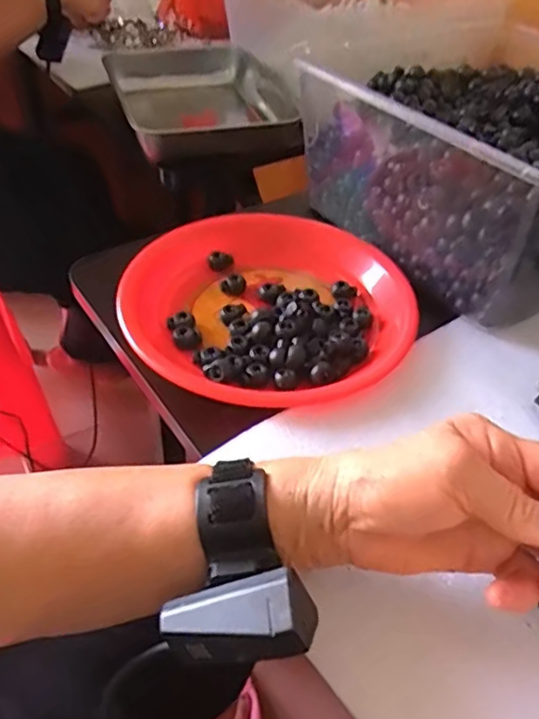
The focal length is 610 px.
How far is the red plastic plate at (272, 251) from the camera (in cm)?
49.2
